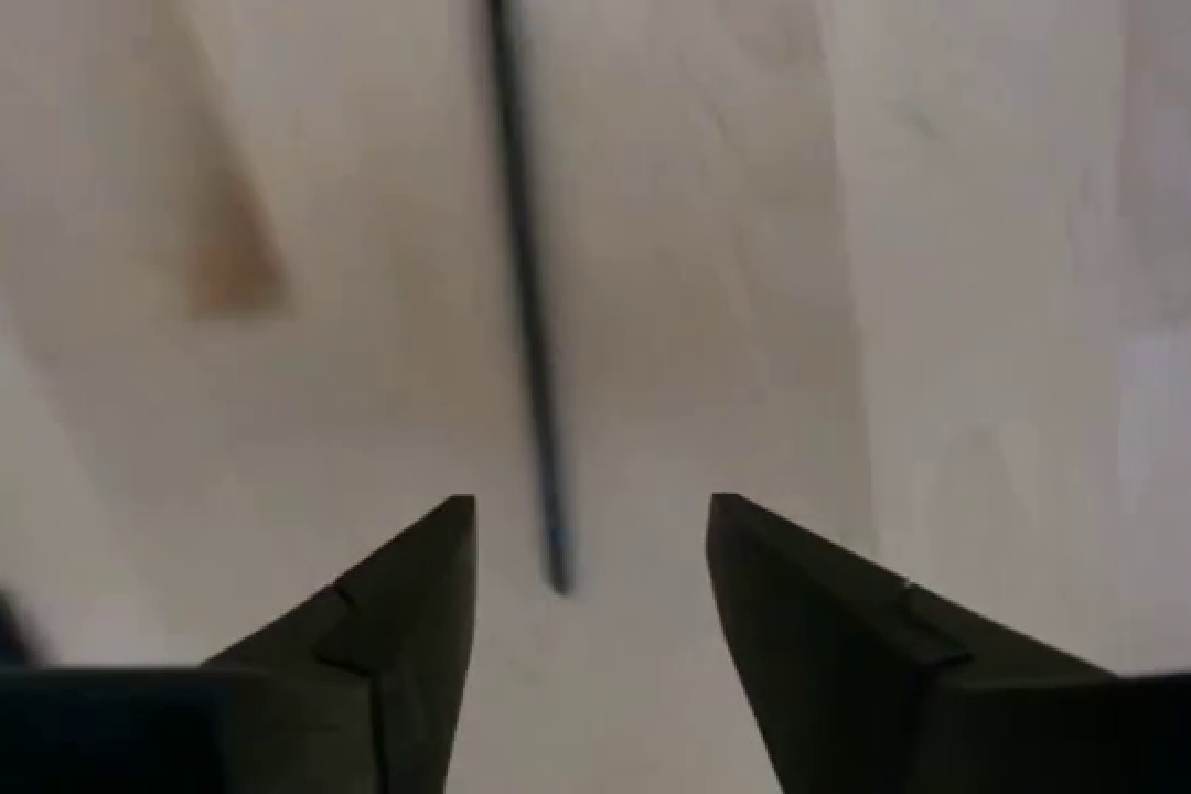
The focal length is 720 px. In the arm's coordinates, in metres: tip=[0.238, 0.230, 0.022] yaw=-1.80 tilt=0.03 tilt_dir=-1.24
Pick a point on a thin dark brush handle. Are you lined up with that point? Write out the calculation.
Thin dark brush handle: at (506, 65)
Where the gripper would land: (573, 448)
Error right in the image: about -0.013 m
Error up in the image: about 0.066 m
Image right, in the arm's axes = (cos(yaw), sin(yaw)) = (cos(-1.80), sin(-1.80)) = (-0.227, -0.974)
Image up, in the arm's axes = (-sin(yaw), cos(yaw)) = (0.974, -0.227)
Move = error right * image right + error up * image up = -0.013 * (-0.227, -0.974) + 0.066 * (0.974, -0.227) = (0.067, -0.002) m
Target = tip + move = (0.238, 0.230) + (0.067, -0.002) = (0.305, 0.228) m
Distance to move = sqrt(0.067^2 + (-0.002)^2) = 0.067 m
Lined up (within 0.02 m)? 0.067 >= 0.02, so no
